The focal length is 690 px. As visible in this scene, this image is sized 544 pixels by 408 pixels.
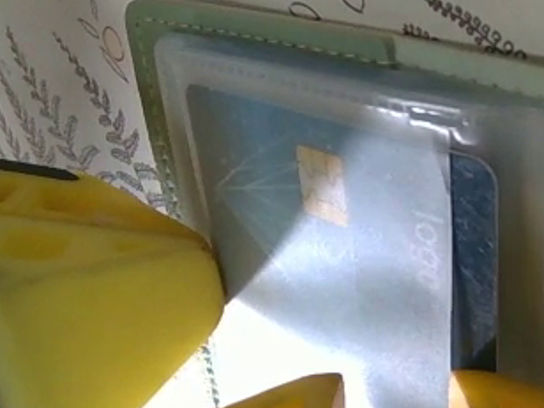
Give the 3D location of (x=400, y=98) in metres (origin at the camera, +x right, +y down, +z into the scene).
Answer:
(0.016, -0.013, 0.083)

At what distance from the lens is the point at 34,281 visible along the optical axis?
0.102 metres

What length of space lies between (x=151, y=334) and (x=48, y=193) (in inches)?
1.42

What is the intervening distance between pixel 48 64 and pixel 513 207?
135 mm

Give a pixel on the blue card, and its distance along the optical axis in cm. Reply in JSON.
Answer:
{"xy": [476, 249], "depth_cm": 8.3}

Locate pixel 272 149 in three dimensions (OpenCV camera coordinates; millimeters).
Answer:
(0, -8, 107)

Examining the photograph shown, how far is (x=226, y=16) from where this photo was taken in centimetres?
11.1

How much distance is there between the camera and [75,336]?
0.349 feet

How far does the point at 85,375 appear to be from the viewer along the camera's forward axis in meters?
0.108

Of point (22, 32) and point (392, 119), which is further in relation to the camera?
point (22, 32)

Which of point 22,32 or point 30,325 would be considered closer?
point 30,325

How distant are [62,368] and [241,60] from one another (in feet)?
0.166

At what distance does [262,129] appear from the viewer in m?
0.107

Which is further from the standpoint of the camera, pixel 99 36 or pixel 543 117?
pixel 99 36

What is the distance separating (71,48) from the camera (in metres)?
0.165

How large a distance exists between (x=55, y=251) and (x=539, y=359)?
74 mm

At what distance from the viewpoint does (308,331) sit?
12.2 cm

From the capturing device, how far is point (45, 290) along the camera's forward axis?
102mm
